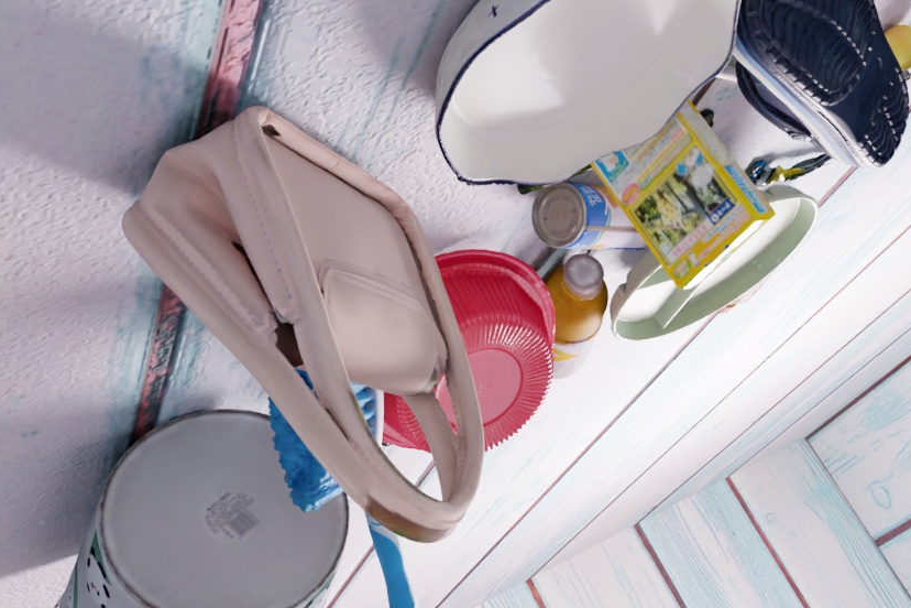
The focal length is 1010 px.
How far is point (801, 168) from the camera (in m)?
1.042
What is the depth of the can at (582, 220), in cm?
84.4
